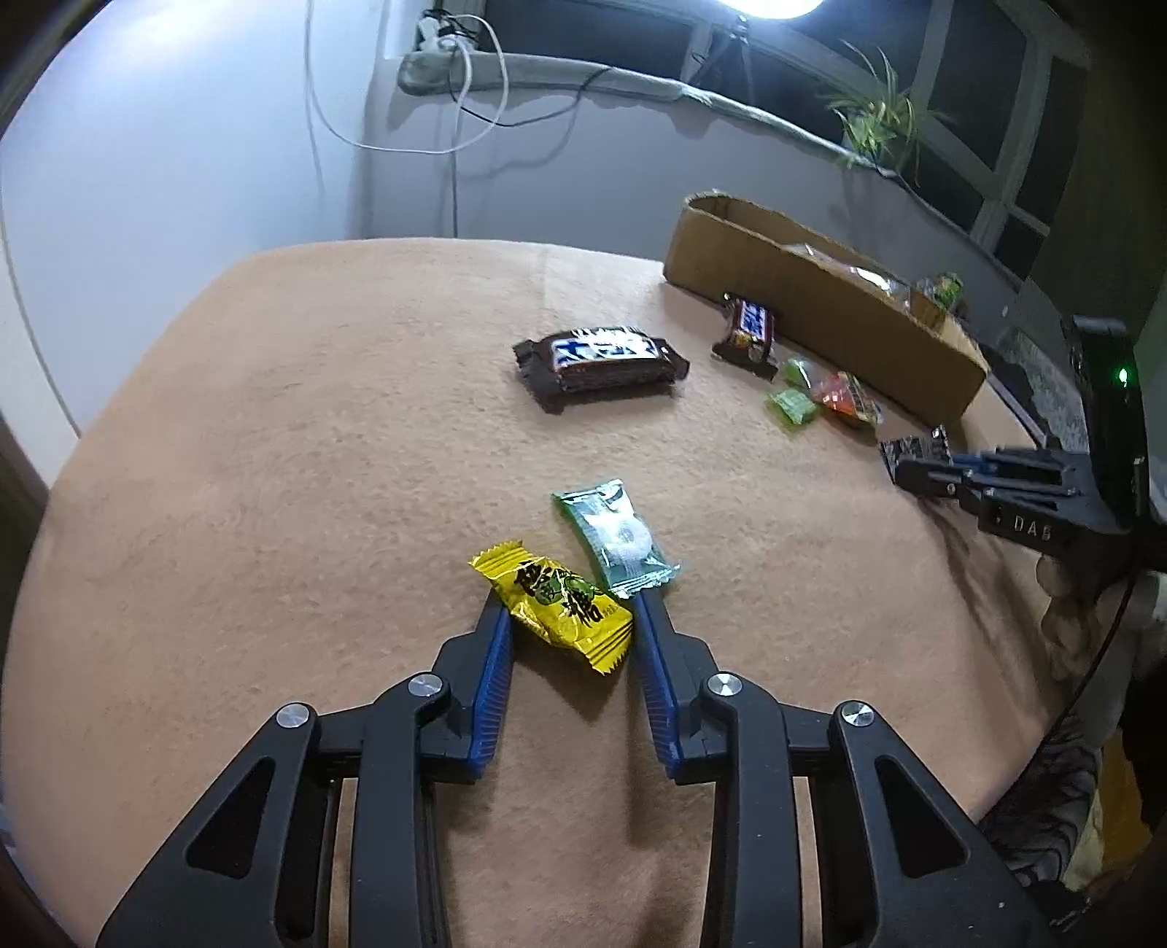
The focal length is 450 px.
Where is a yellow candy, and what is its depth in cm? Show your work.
Pixel: (556, 604)
Edges: (480, 553), (627, 651)
Size in pixels = √((627 − 480)² + (651 − 553)²) = 177 px
Physical size ≈ 4.7 cm
Distance from the camera = focal length × physical size ÷ size in pixels = 450 × 4.7 ÷ 177 = 11.9 cm
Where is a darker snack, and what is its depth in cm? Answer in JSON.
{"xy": [605, 356], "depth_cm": 18.6}
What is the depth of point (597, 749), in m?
0.100
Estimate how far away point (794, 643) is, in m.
0.129
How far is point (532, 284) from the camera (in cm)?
26.0
